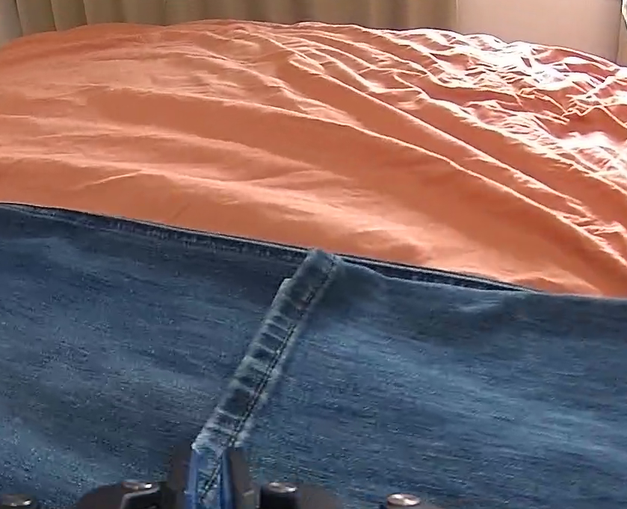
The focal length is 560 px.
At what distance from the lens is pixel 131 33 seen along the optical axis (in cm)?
97.4

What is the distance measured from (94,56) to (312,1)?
2.967ft

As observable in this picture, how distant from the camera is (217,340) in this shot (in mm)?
271

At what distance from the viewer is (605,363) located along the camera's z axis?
0.261 m

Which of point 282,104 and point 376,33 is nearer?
point 282,104

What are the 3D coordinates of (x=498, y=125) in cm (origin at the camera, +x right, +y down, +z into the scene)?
(20.0, -14.0, 56.6)

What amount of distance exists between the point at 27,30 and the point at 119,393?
188.3 centimetres

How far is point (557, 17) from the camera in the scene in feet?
5.040

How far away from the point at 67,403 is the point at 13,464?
1.64 inches

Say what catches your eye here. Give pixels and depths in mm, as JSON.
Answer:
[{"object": "orange bedspread", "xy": [292, 123], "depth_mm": 490}]

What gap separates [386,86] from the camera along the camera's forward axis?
0.669 metres

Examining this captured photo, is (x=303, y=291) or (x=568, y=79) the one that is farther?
(x=568, y=79)

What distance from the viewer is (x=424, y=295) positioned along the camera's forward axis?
298mm

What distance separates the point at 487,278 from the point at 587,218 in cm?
13.9

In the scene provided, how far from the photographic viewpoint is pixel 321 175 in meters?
0.432

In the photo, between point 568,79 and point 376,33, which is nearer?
point 568,79

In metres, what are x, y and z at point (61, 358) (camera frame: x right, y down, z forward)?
(-0.123, 0.050, 0.251)

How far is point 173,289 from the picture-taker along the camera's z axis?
30.4 centimetres
